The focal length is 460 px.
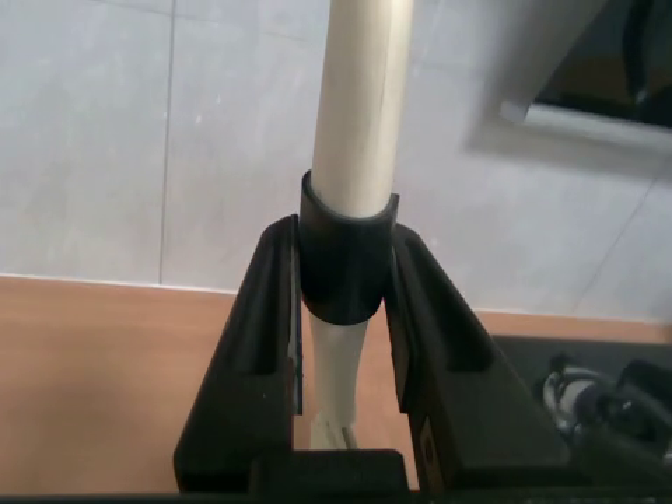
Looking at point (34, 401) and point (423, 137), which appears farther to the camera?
point (423, 137)

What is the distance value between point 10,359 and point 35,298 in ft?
0.364

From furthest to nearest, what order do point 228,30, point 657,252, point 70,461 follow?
point 657,252 → point 228,30 → point 70,461

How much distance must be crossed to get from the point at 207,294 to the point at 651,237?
0.734m

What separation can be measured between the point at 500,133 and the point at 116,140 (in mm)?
532

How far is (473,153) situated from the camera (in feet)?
2.277

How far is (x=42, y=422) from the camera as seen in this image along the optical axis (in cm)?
44.9

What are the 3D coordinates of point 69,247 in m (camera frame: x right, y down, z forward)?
(-0.390, -0.007, 0.640)

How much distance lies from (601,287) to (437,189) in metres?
0.391

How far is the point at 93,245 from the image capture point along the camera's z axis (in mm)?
648

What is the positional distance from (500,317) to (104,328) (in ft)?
2.224

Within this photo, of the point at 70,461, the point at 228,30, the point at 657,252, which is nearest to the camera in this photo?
the point at 70,461

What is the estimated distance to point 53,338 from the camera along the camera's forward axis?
1.775 ft

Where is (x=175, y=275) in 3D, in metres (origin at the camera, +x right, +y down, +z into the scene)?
(-0.253, 0.036, 0.706)

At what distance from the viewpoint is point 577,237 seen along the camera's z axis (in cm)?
78.1

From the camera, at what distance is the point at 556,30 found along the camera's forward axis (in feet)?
1.947

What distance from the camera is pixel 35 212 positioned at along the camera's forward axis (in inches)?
23.56

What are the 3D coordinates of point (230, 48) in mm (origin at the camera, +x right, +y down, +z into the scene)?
(-127, -246, 542)

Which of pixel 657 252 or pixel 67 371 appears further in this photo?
pixel 657 252

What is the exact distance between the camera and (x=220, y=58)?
546 mm

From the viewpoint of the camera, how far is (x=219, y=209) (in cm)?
66.0

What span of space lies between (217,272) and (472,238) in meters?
0.428
